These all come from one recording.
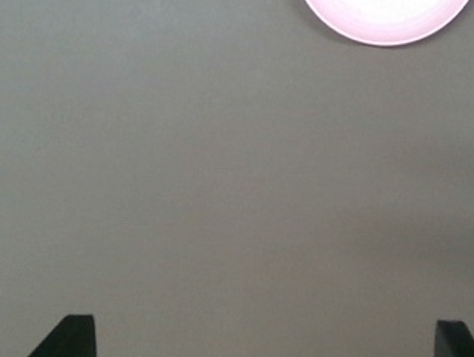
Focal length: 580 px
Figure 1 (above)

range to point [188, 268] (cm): 68.1
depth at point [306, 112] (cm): 62.8
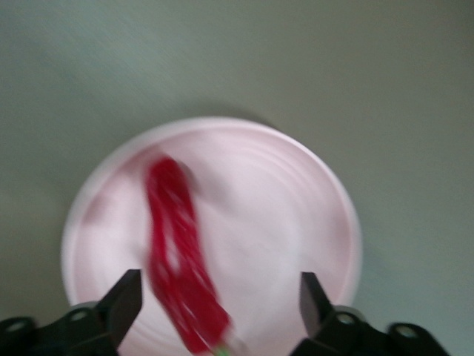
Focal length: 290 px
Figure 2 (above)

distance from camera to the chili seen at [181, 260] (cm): 18.5
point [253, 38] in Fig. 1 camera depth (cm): 62.1
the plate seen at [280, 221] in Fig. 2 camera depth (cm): 21.1
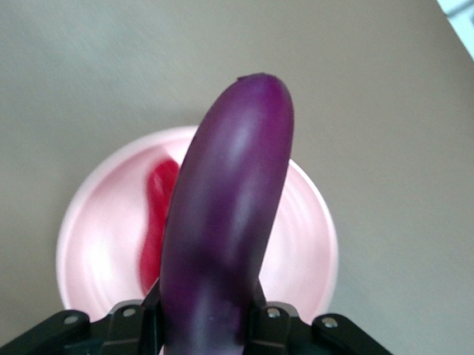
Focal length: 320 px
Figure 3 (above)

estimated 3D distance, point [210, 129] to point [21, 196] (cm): 19.6
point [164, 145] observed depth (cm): 22.0
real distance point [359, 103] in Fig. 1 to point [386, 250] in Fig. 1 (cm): 16.9
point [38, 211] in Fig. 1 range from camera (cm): 69.5
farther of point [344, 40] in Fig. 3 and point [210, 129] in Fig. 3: point [344, 40] in Fig. 3
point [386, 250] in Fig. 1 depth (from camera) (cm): 64.3
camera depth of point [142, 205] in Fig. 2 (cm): 19.5
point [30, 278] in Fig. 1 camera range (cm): 71.2
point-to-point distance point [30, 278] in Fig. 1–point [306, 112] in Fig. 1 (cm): 37.7
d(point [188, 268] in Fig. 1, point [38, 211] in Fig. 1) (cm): 18.5
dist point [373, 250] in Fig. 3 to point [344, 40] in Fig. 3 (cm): 17.7
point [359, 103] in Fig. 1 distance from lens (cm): 61.7
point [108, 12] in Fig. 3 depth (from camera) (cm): 21.8
